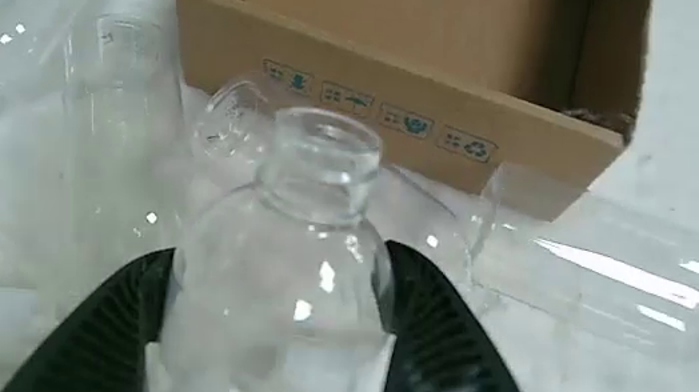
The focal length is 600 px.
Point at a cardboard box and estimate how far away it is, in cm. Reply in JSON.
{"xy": [456, 4], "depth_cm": 28.4}
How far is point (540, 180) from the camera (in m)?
0.21
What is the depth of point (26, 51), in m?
0.26
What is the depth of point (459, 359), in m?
0.10
